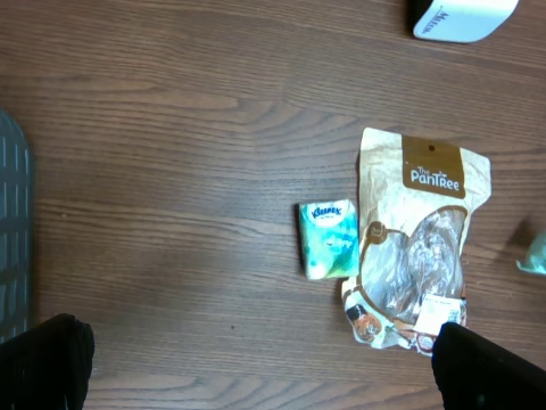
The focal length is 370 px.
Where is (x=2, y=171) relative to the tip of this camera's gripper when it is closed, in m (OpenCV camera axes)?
(-0.199, -0.059, 0.173)

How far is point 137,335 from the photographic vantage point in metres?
0.358

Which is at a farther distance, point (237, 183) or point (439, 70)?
point (439, 70)

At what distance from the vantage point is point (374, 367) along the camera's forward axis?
401 mm

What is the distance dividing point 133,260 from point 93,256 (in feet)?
0.124

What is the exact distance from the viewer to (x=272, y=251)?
38.4 centimetres

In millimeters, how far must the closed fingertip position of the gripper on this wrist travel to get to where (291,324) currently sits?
305

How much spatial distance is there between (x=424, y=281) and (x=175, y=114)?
0.304 metres

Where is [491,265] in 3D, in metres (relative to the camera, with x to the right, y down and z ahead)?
(0.250, 0.070, 0.429)

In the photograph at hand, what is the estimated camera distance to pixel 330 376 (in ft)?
1.285

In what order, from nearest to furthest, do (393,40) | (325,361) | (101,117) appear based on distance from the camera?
(101,117) → (325,361) → (393,40)

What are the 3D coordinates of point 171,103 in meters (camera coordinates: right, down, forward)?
(-0.104, -0.103, 0.370)

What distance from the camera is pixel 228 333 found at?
0.374m

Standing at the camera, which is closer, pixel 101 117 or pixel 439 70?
pixel 101 117

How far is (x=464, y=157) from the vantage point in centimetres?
41.4

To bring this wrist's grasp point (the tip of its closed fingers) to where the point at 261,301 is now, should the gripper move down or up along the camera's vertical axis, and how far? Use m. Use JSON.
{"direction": "down", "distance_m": 0.065}

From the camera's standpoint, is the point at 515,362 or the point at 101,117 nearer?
the point at 515,362

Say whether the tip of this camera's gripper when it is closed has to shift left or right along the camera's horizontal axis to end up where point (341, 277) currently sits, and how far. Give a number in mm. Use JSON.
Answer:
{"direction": "right", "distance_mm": 77}

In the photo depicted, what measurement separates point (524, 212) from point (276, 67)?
33.2cm

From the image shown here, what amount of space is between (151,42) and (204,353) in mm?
319

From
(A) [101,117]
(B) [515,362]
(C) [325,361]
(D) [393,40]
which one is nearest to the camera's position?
(B) [515,362]

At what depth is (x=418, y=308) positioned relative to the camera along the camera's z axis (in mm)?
373

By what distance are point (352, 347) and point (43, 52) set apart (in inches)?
17.07

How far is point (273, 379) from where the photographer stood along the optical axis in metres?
0.381

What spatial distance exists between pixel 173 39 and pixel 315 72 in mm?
152

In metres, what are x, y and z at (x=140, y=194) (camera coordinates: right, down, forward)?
(-0.132, -0.011, 0.362)

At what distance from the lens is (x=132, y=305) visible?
1.174ft
